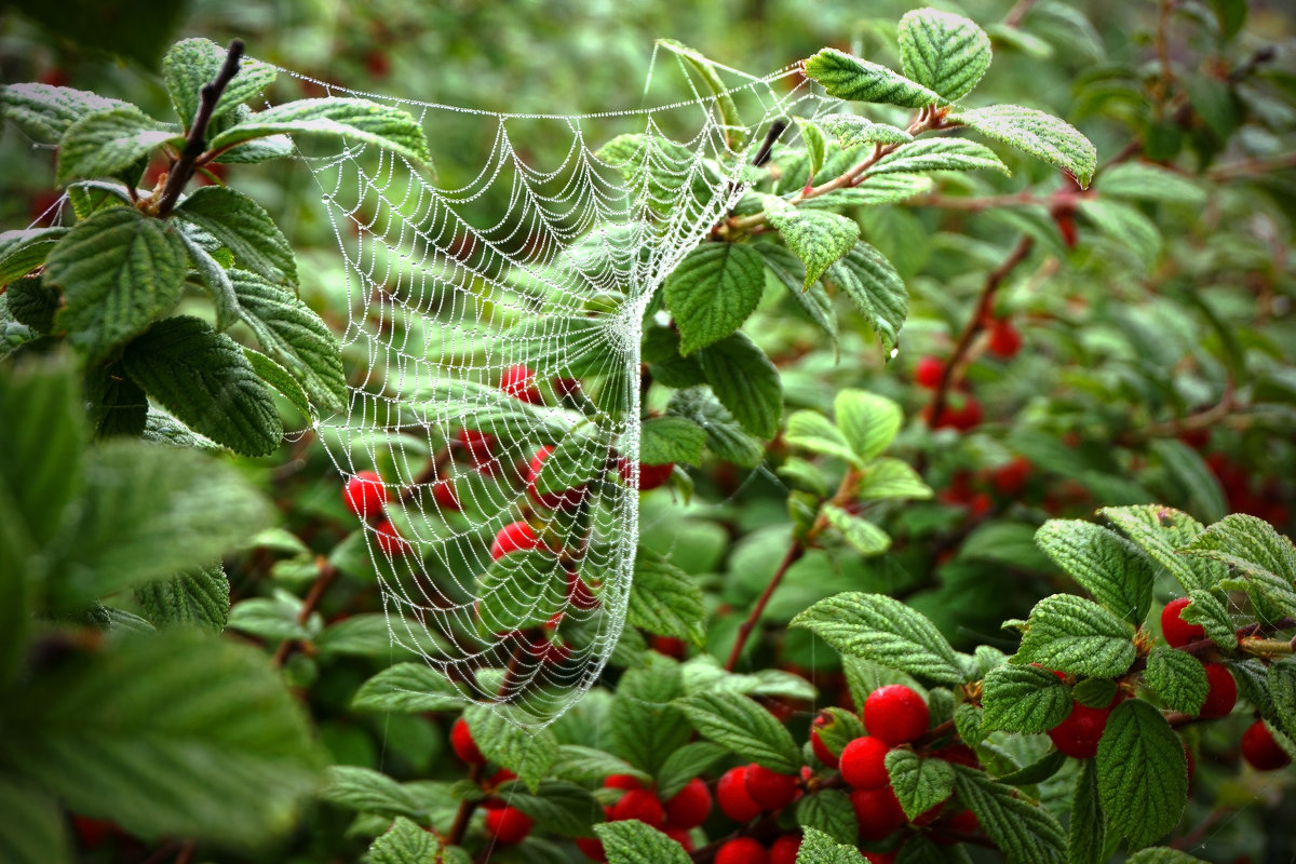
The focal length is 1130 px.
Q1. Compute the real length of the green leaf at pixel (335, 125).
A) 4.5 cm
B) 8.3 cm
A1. A)

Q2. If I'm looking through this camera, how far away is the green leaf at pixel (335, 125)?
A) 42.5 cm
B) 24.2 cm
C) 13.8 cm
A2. B)

